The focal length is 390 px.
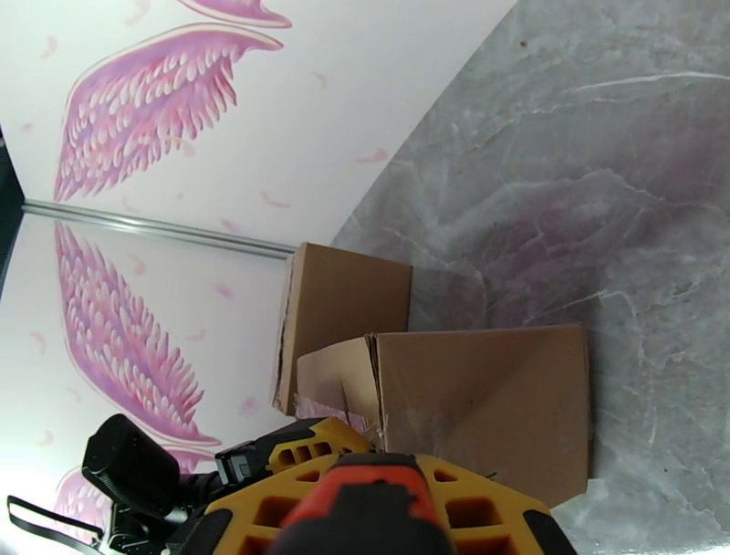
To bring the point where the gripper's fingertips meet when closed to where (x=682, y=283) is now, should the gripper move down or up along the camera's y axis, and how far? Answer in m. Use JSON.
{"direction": "up", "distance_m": 0.045}

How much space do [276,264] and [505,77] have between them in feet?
2.48

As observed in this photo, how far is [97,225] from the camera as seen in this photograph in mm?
825

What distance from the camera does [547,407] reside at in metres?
0.23

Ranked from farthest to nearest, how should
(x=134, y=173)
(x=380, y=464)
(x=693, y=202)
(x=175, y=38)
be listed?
(x=134, y=173) → (x=175, y=38) → (x=693, y=202) → (x=380, y=464)

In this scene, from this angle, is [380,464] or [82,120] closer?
[380,464]

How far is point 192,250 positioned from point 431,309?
0.70 metres

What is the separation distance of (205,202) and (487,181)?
66.7 cm

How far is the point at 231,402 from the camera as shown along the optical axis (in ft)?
2.70

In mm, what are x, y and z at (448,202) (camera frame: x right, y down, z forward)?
(99, -100, 503)

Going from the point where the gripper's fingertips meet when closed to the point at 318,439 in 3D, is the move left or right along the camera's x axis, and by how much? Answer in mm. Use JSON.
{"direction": "left", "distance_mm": 35}

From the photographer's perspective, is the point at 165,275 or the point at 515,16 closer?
the point at 515,16

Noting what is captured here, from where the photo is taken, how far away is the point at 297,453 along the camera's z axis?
20.8 cm

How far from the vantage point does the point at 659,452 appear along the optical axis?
0.594ft

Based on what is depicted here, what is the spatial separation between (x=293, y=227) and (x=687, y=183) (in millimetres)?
856

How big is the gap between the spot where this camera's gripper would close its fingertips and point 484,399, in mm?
142

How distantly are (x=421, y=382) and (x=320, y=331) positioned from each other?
303 millimetres

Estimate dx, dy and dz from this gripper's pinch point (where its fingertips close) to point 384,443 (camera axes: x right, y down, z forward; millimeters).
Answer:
(3, 41, 106)

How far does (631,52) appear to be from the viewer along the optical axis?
0.23 metres

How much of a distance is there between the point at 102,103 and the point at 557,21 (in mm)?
757

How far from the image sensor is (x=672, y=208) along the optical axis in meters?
0.21

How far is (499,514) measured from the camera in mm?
61

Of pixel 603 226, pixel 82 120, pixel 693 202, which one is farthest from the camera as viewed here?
pixel 82 120

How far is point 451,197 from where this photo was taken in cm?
50.2

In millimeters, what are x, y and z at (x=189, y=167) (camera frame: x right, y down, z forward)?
(-391, -232, 721)

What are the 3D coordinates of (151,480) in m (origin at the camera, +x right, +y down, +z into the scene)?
(-0.157, 0.143, 0.206)

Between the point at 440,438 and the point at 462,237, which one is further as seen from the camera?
the point at 462,237
